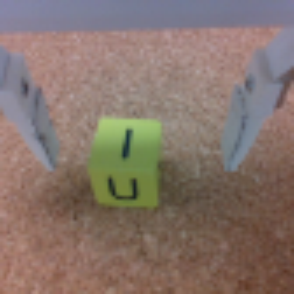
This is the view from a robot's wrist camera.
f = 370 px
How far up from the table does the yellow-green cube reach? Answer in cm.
3.5 centimetres
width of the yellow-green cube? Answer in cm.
3.4 centimetres
